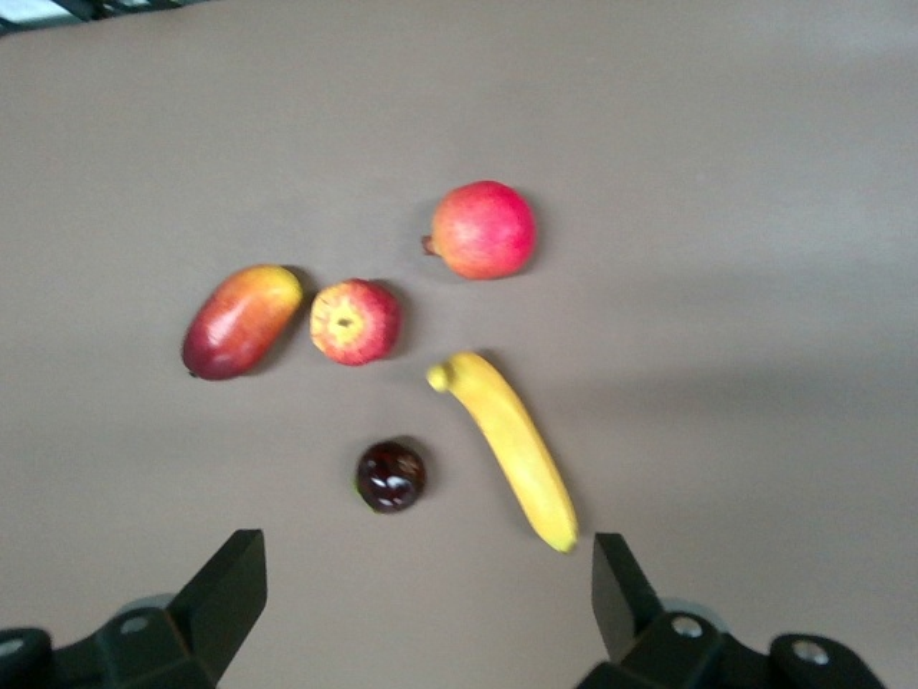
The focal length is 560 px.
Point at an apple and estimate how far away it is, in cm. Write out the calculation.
Pixel: (355, 319)
Edge pixels: (310, 322), (400, 322)
Size in the image = 400 - 310 = 90 px
True size ≈ 7.0 cm
Depth = focal length * true size / size in the image = 560 * 7.0 / 90 = 43.6 cm
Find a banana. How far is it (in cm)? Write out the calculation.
Pixel: (466, 376)
Edge pixels: (450, 357), (577, 534)
Size in the image = sqrt((577 - 450)^2 + (534 - 357)^2) = 218 px
True size ≈ 17.4 cm
Depth = focal length * true size / size in the image = 560 * 17.4 / 218 = 44.7 cm
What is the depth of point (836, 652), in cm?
9.5
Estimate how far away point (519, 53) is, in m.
0.446
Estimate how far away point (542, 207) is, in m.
0.458
